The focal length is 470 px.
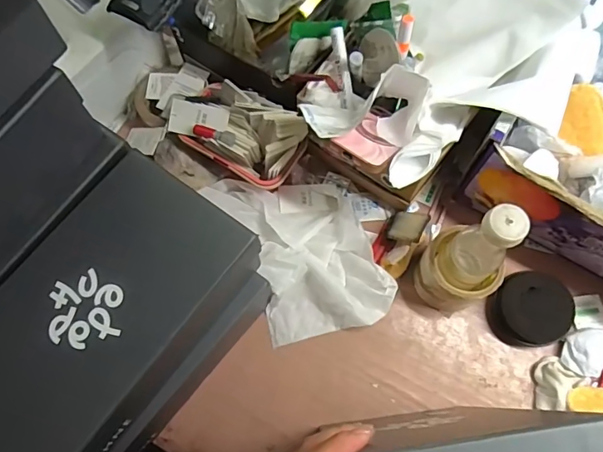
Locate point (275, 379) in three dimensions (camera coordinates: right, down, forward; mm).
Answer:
(-32, 192, 580)

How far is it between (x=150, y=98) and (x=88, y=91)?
0.280 ft

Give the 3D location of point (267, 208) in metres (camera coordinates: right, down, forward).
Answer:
(-0.045, -0.021, 0.627)

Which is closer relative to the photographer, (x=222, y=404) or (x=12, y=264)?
(x=12, y=264)

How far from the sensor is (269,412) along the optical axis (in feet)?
1.86

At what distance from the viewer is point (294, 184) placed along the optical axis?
662 mm

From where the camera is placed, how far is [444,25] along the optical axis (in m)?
0.63

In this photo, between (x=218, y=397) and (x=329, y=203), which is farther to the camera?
(x=329, y=203)

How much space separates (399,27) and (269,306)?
0.38m

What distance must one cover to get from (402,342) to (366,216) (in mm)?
174

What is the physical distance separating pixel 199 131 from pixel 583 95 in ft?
1.53

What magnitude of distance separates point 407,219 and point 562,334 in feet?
0.76

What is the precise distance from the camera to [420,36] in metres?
0.65

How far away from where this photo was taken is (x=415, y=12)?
673 mm

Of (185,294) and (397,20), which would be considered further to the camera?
(397,20)

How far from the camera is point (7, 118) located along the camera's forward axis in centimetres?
38.3

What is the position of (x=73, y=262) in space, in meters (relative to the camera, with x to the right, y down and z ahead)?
(-0.212, 0.035, 0.441)

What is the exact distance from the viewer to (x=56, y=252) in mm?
445

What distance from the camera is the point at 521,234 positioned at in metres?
0.45

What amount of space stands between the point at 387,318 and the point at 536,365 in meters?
0.19

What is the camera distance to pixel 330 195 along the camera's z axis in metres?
0.65
